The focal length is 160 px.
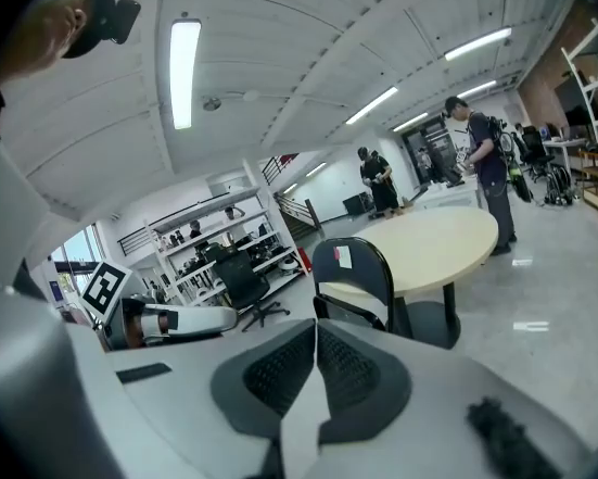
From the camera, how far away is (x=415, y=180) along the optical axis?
486.0 cm

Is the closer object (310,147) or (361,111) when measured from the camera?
(361,111)

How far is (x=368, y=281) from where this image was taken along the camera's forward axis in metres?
0.472

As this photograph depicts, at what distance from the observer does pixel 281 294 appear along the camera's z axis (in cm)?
270.9

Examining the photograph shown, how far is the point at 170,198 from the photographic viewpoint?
6578 mm

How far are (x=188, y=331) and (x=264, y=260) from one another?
2685mm

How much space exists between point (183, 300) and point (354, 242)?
8.153 ft

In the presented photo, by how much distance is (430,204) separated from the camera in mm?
1242

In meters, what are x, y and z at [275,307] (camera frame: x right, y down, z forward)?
(-0.368, 1.012, 2.332)

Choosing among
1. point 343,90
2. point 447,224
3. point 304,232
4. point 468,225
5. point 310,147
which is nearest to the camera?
point 468,225

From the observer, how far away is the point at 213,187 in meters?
8.349

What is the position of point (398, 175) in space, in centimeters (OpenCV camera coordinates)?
(314.1, -208.0, 443.8)

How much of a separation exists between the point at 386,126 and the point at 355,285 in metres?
6.059

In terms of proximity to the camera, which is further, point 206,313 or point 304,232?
point 304,232

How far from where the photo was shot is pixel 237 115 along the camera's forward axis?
2147mm

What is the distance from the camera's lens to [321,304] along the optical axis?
2.461ft

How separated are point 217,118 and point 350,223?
4460 mm

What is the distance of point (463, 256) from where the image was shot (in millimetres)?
372

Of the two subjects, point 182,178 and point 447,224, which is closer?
point 447,224

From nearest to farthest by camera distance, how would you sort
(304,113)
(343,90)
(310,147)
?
1. (343,90)
2. (304,113)
3. (310,147)

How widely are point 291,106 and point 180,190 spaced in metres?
7.119

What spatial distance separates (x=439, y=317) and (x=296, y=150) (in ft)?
14.082

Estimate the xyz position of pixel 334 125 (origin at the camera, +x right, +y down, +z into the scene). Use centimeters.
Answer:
(86.2, -297.6, 367.9)
